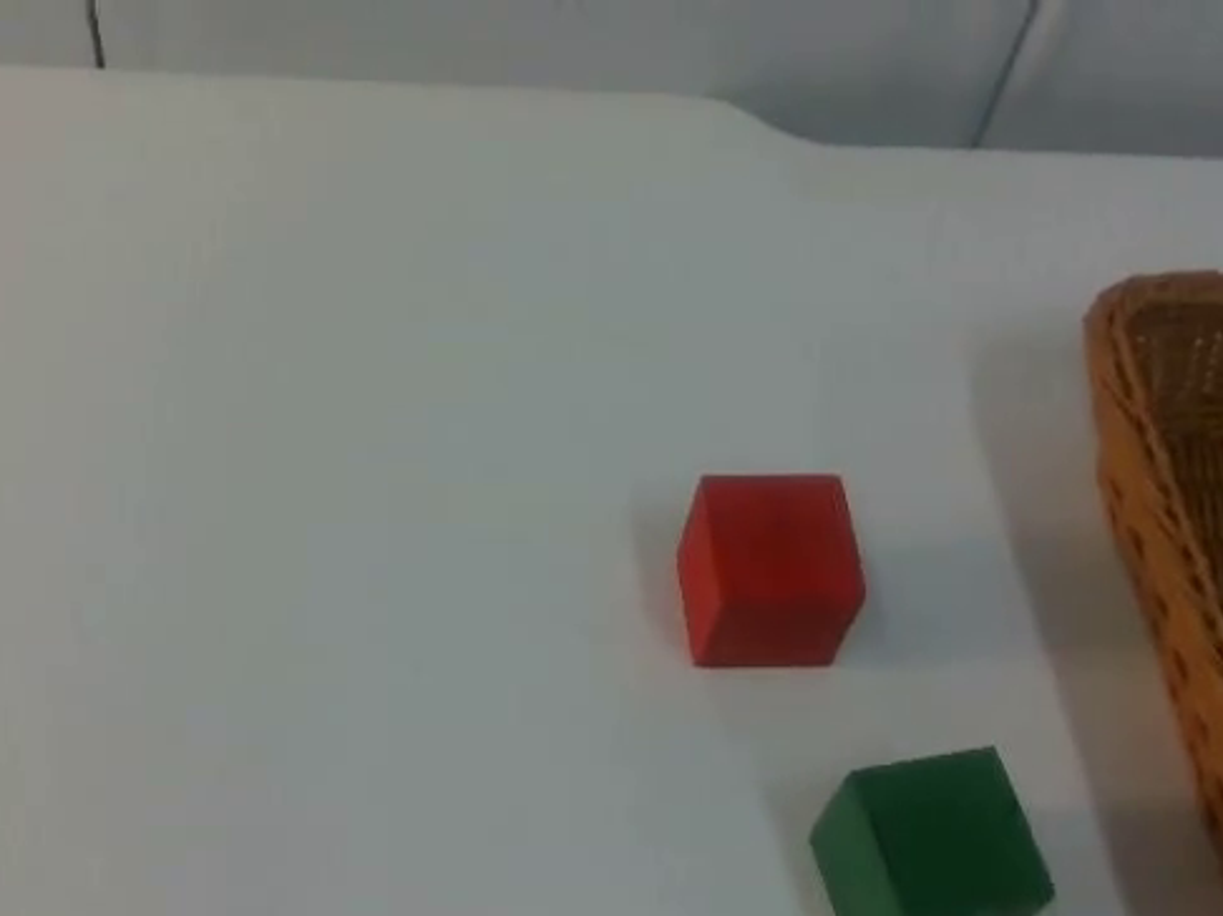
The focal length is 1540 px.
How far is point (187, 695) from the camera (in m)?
0.512
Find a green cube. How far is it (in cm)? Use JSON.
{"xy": [934, 859], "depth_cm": 45.7}
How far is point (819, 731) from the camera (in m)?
0.530
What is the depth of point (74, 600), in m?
0.526
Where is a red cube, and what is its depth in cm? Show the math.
Position in the image: (773, 569)
Edge pixels: (768, 477), (773, 666)
Size in the image = √((773 - 768)² + (666 - 477)²) = 189 px
Physical size ≈ 6.5 cm
Distance = focal length × physical size / size in the image = 1540 × 6.5 / 189 = 53.0 cm
